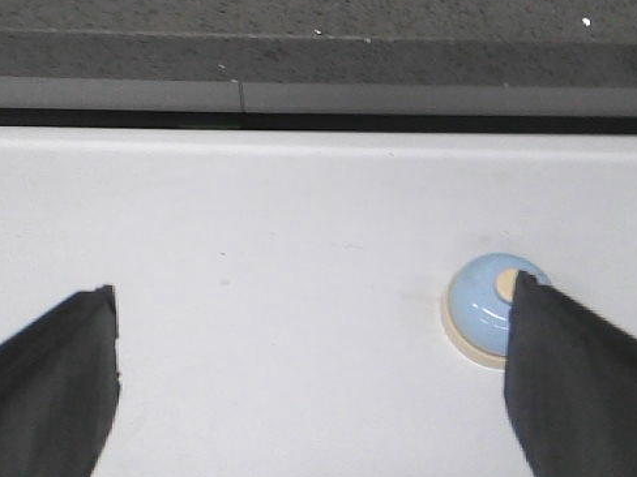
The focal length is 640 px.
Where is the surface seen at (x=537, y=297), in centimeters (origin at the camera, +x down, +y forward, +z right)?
(0.9, 10.5, 3.5)

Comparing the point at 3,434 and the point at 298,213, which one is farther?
the point at 298,213

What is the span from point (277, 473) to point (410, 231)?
163 mm

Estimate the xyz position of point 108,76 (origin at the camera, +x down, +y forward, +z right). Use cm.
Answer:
(-10.1, 39.1, -13.0)

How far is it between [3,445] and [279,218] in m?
0.340

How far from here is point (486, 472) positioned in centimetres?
34.2

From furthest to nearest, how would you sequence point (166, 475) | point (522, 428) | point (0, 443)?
point (166, 475) → point (522, 428) → point (0, 443)

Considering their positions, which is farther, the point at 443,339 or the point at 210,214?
the point at 210,214

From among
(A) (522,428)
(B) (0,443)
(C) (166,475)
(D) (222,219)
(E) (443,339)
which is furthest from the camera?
(D) (222,219)

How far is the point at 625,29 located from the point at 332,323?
9.42 inches

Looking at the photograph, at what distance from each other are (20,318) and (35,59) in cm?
15.5

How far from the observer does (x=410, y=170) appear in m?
0.432

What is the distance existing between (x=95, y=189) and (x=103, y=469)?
17.5 centimetres

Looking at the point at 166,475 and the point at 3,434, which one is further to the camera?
the point at 166,475

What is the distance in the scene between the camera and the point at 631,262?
0.399 m

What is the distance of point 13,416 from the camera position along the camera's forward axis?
7.8cm

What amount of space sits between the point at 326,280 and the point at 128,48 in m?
0.182

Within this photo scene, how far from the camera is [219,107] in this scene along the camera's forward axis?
1.446 ft

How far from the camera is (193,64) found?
0.380 meters

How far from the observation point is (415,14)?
36.9 cm

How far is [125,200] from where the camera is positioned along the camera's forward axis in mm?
419

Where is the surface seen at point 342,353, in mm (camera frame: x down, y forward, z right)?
(65, 371, 14)

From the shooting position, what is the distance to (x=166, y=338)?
0.375 m
